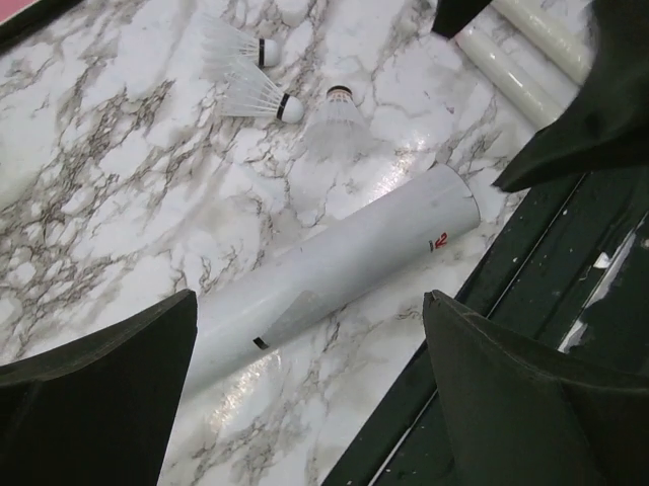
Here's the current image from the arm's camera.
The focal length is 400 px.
Query: Would you say the long white cylindrical tube near 285,296 is less than 31 cm from the gripper's fingertips? Answer yes or no.
Result: yes
Query: Is the white shuttlecock near 226,45 on the gripper's right or left side?
Result: left
Query: If we only count the gripper's forward direction, how far is the white shuttlecock near 226,45 from the fingertips?
Result: 32.6 cm
